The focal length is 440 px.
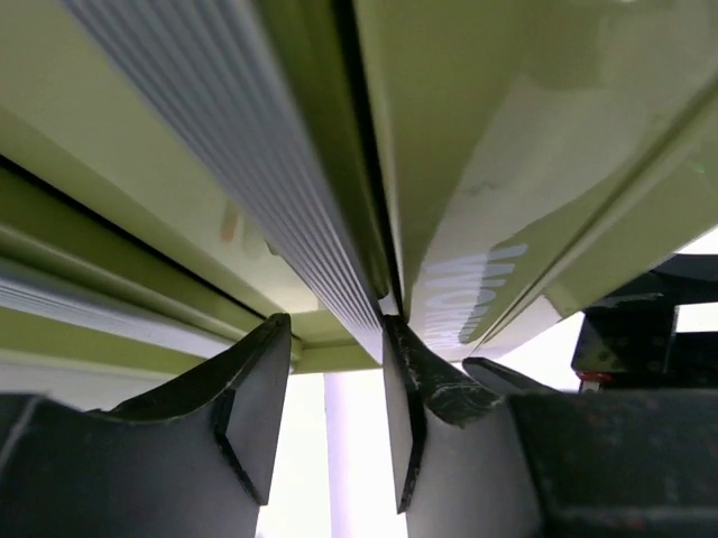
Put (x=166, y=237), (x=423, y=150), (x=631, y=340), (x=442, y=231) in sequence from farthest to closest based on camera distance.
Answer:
(x=631, y=340)
(x=166, y=237)
(x=442, y=231)
(x=423, y=150)

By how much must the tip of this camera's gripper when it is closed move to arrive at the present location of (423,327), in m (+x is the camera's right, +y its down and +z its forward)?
(0.032, 0.003, 0.013)

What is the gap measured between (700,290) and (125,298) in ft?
0.835

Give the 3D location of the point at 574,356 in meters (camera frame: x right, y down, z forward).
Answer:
(0.135, 0.050, 0.262)

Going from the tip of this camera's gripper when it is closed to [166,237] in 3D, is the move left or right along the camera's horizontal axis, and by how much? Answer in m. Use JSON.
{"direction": "left", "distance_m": 0.042}

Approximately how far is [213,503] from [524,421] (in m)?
0.068

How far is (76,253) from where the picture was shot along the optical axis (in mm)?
95

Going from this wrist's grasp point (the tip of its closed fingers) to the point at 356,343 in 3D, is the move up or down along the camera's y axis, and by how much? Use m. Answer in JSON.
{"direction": "down", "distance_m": 0.024}

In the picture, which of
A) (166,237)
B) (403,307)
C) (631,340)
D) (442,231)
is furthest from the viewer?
(631,340)

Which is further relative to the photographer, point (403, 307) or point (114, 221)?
point (403, 307)

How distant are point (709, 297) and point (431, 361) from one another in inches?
7.84

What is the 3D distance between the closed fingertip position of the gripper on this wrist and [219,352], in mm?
56

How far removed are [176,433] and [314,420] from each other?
580 millimetres

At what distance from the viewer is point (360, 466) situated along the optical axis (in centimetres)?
70.9

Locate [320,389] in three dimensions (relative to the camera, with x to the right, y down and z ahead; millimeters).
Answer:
(-47, 181, 685)

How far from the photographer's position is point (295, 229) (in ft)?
0.268

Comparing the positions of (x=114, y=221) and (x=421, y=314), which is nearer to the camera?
(x=114, y=221)

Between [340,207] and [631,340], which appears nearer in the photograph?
[340,207]

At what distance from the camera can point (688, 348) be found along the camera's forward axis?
22.9 centimetres

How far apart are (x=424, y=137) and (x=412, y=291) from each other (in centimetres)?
6.6

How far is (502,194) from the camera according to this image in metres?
0.073

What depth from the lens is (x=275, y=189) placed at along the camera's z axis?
2.74 inches

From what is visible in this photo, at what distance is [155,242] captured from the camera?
0.375 ft

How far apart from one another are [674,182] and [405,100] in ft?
0.160

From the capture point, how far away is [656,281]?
8.86 inches

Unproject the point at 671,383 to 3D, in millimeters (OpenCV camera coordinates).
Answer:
(164, 57, 223)

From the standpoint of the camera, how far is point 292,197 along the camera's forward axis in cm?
7.1
